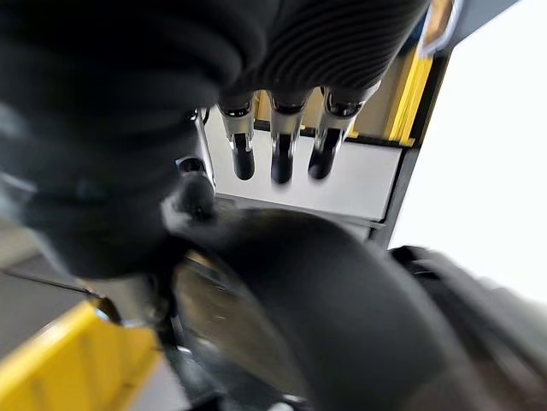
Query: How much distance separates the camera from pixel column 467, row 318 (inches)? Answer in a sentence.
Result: Relative to the camera, pixel column 467, row 318 sits at a depth of 4.7 in.
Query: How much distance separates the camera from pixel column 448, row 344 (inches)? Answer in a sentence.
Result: Relative to the camera, pixel column 448, row 344 sits at a depth of 2.5 in.
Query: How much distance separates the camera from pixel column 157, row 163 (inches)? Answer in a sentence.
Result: Relative to the camera, pixel column 157, row 163 sits at a depth of 2.7 in.
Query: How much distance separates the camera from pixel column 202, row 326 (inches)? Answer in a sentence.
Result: Relative to the camera, pixel column 202, row 326 sits at a depth of 3.2 in.
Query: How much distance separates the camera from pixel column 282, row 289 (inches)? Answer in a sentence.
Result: Relative to the camera, pixel column 282, row 289 sits at a depth of 2.4 in.
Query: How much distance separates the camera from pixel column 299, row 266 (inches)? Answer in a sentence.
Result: Relative to the camera, pixel column 299, row 266 sits at a depth of 2.6 in.
